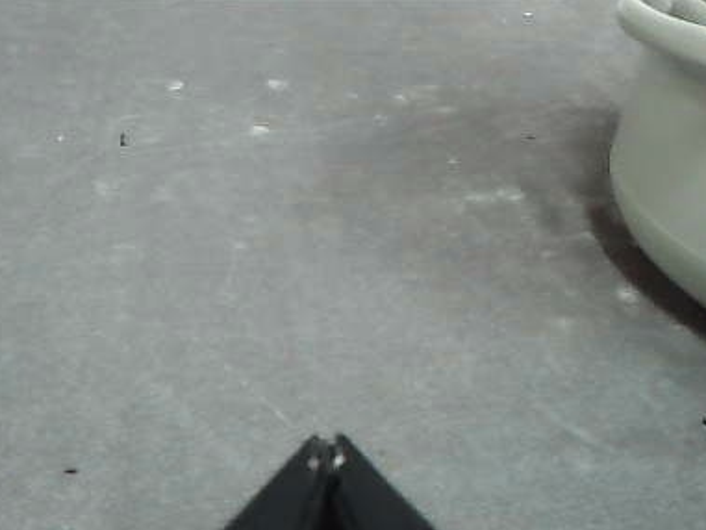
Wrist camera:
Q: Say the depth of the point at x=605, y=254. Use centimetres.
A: 39.4 cm
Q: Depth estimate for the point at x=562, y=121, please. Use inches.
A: 20.6 in
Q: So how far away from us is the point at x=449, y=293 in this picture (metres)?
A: 0.360 m
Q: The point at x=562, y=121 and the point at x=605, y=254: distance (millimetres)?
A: 154 mm
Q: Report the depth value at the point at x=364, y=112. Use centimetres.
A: 51.8 cm
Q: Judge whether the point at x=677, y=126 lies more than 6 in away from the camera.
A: Yes
